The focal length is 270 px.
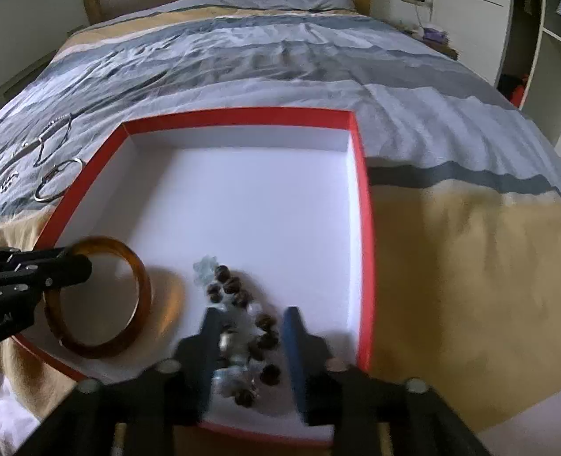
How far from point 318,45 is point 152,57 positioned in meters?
0.38

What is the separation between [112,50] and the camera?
0.75 meters

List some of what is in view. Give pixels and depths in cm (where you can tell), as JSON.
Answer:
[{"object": "amber bangle", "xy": [133, 300]}, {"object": "silver bangle", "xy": [58, 185]}, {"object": "red box", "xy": [239, 113], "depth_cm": 20.0}]

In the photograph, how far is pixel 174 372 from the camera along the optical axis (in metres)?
0.07

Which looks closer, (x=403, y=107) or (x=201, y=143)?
(x=201, y=143)

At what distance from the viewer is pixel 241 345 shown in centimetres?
12.5

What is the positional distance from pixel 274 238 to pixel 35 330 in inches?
6.81

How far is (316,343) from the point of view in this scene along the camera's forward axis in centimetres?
8.8

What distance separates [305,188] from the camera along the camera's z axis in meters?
0.19

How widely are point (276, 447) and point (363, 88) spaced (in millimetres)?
358

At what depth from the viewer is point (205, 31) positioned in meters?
0.68

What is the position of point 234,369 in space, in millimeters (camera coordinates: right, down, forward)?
(-21, 67, 115)

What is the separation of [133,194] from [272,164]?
0.383ft

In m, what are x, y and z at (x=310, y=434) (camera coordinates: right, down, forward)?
(0.016, 0.094, 0.098)

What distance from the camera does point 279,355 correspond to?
123mm

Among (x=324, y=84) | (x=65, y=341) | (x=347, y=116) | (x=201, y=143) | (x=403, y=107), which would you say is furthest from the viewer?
(x=324, y=84)

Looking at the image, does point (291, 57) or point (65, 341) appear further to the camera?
point (291, 57)

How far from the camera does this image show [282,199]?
7.35 inches
